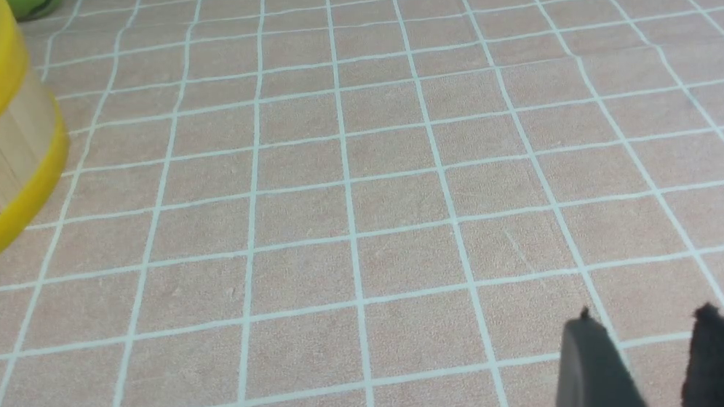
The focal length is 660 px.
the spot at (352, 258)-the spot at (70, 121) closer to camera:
The spot at (352, 258)
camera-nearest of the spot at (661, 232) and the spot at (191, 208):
The spot at (661, 232)
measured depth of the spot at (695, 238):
281 mm
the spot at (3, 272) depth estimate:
322 mm
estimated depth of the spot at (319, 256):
302 mm
